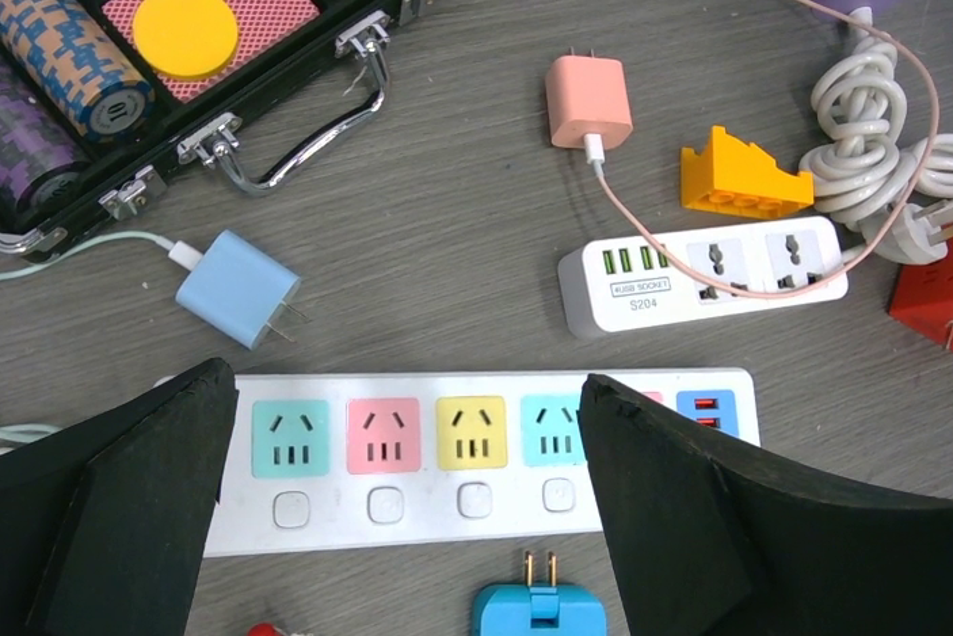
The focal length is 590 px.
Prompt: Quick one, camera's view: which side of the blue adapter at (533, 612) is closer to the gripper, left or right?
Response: left

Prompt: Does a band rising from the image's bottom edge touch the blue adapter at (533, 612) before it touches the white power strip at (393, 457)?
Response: yes

